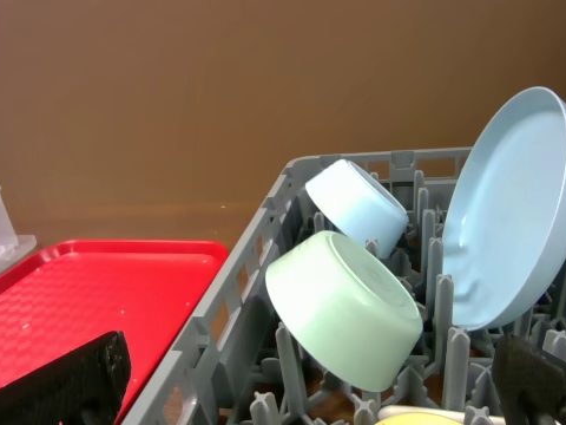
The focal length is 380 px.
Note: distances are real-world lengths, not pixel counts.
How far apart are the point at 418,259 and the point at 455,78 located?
271mm

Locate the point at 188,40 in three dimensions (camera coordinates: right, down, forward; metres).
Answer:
(-0.139, -0.254, 0.574)

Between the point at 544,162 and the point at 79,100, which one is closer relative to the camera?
the point at 544,162

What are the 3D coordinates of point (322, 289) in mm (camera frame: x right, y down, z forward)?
(24, 47, 230)

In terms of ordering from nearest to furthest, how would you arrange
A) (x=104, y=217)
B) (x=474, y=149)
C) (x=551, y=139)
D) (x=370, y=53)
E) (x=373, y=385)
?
(x=373, y=385) → (x=551, y=139) → (x=474, y=149) → (x=370, y=53) → (x=104, y=217)

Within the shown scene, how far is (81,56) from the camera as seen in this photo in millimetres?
623

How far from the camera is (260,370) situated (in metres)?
0.317

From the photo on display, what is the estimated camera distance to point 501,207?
12.52 inches

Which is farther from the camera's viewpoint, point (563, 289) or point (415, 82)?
point (415, 82)

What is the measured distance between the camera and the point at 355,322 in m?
0.220

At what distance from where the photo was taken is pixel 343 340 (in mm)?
220

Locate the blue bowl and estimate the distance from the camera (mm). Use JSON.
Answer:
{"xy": [357, 203], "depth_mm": 358}

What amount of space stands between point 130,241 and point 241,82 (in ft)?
0.929

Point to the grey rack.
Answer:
(243, 283)

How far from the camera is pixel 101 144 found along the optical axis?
2.256 ft

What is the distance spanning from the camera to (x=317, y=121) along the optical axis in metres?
0.582

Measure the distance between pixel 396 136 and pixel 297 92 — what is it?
0.162 metres

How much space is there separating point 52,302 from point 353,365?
398 mm

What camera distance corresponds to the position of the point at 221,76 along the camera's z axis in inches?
23.05

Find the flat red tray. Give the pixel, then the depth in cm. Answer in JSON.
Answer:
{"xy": [92, 294], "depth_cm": 47.3}
